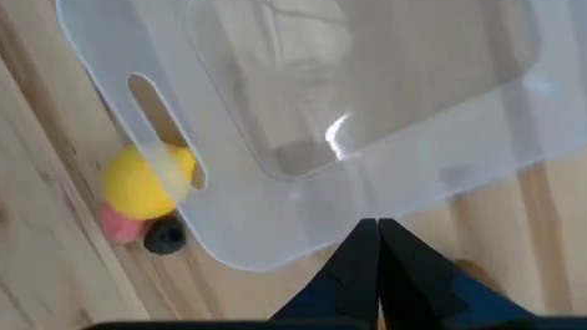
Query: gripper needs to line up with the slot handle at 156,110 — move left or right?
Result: Left.
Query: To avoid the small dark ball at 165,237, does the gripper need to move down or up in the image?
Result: Up.
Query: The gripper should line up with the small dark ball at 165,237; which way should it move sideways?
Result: Left.
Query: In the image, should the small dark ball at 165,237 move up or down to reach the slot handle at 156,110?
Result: Up.
